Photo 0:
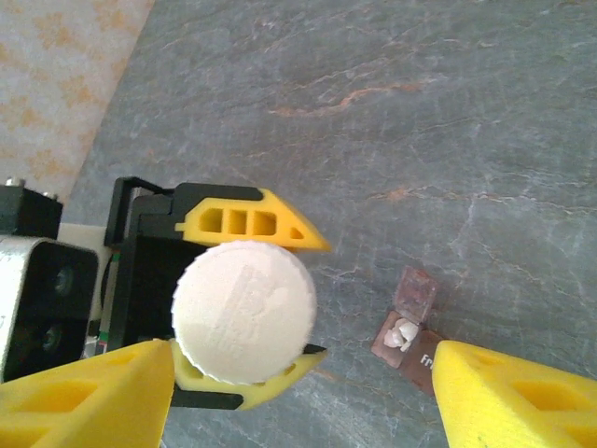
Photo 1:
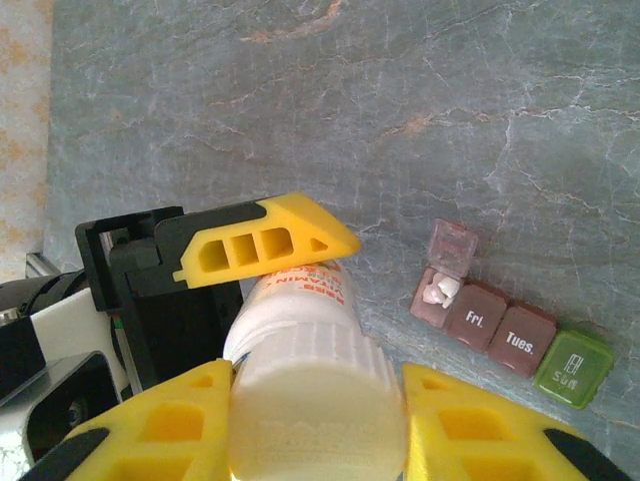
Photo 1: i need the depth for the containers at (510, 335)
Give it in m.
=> 0.236 meters
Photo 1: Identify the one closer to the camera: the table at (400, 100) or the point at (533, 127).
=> the point at (533, 127)
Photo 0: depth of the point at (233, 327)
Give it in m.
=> 0.102 meters
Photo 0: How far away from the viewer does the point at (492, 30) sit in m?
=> 0.297 meters
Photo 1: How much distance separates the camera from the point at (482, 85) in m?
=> 0.247 meters
